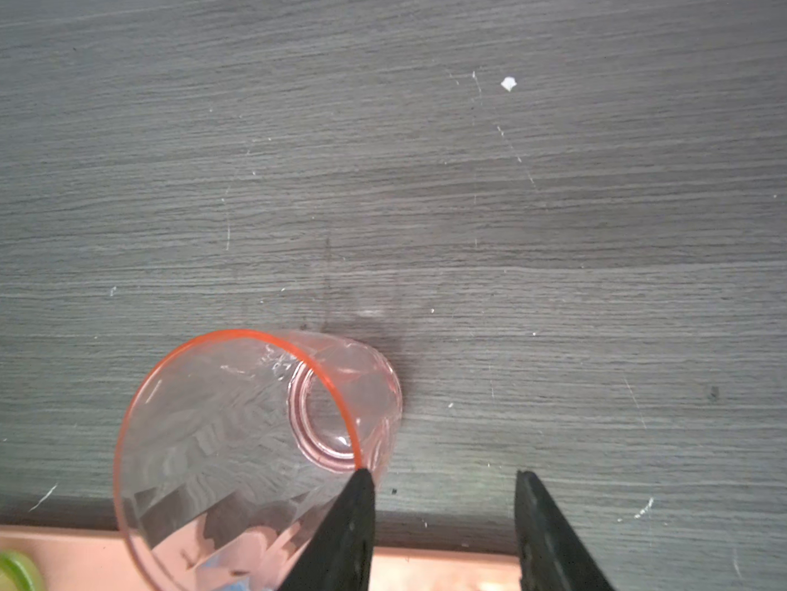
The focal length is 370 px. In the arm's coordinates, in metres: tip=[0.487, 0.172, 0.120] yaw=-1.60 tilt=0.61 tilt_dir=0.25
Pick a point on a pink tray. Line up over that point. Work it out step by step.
Pink tray: pixel (81, 558)
Spot straight below the gripper: (479, 404)
Offset right in the picture ~ -0.233 m
Offset up in the picture ~ -0.088 m
Picture right, in the arm's axes = (cos(yaw), sin(yaw)) = (cos(-1.60), sin(-1.60)) = (-0.029, -1.000)
Picture up, in the arm's axes = (-sin(yaw), cos(yaw)) = (1.000, -0.029)
Move = offset right * picture right + offset up * picture up = -0.233 * (-0.029, -1.000) + (-0.088) * (1.000, -0.029) = (-0.081, 0.236) m
Goal = tip + move = (0.487, 0.172) + (-0.081, 0.236) = (0.406, 0.408) m
Length of the move = sqrt((-0.081)**2 + 0.236**2) = 0.250 m
Lined up to begin with (within 0.02 m)? 0.250 >= 0.02, so no
